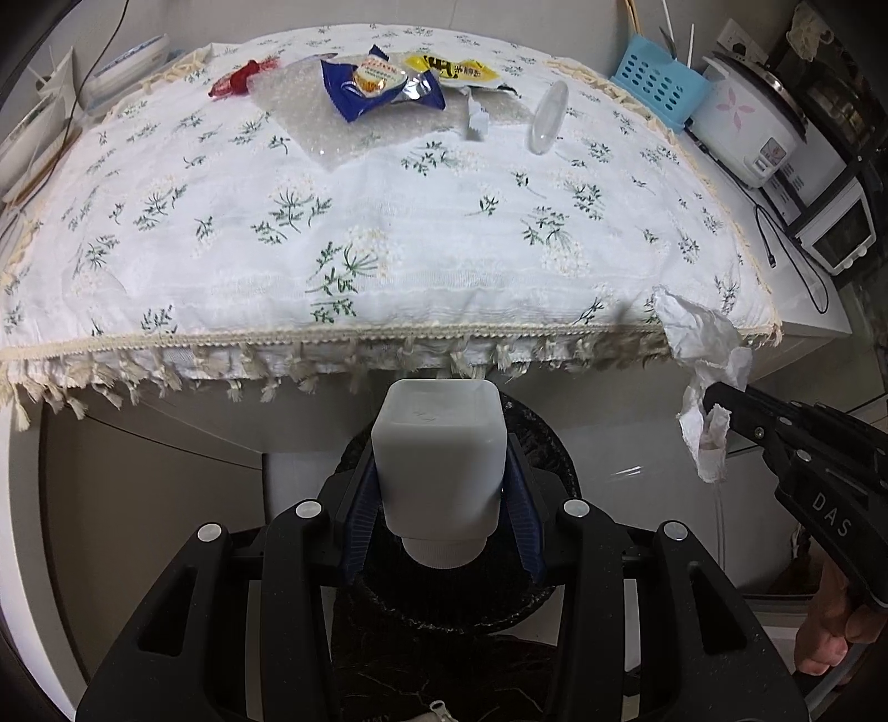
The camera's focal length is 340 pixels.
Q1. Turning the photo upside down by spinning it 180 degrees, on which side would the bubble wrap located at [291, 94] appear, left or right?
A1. right

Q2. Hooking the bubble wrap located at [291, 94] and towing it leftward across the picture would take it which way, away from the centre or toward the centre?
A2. away from the centre

